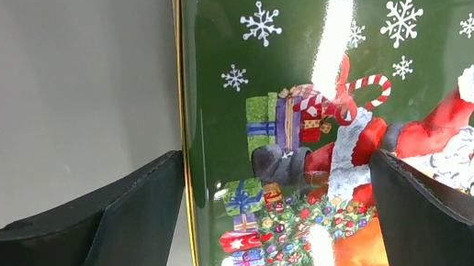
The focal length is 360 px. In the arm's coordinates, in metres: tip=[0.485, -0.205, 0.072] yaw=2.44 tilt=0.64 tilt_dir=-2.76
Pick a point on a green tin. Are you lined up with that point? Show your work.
Green tin: pixel (321, 58)
Spot straight below the gripper: (276, 159)
Error right in the image ≈ 0.011 m
Error up in the image ≈ 0.043 m
Image right, in the arm's axes = (cos(yaw), sin(yaw)) = (cos(2.44), sin(2.44)) = (-0.764, 0.645)
Image up, in the arm's axes = (-sin(yaw), cos(yaw)) = (-0.645, -0.764)
Move = error right · image right + error up · image up = 0.011 · (-0.764, 0.645) + 0.043 · (-0.645, -0.764) = (-0.036, -0.026) m
New position = tip + move = (0.485, -0.205) + (-0.036, -0.026) = (0.449, -0.231) m
Distance to move = √((-0.036)² + (-0.026)²) = 0.044 m
Lined up (within 0.02 m)? 0.044 ≥ 0.02, so no
